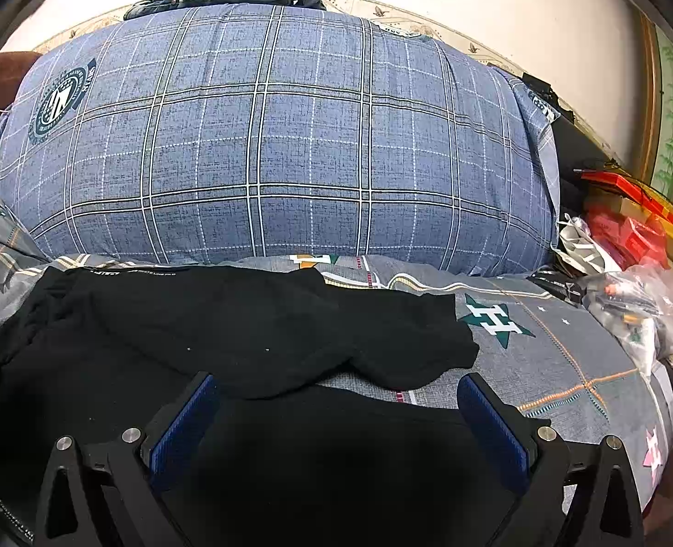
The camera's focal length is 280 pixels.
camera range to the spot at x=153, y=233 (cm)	34.3
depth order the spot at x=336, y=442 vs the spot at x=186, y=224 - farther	spot at x=186, y=224
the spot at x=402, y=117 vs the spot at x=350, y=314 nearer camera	spot at x=350, y=314
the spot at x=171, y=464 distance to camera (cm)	6.0
